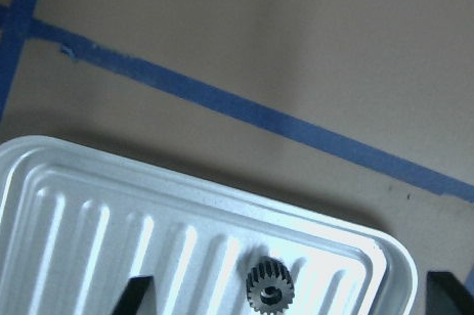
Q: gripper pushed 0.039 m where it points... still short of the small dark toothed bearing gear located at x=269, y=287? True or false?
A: true
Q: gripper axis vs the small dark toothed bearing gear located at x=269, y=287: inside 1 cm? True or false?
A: false
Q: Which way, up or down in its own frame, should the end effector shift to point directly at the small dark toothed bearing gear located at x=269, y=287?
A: down
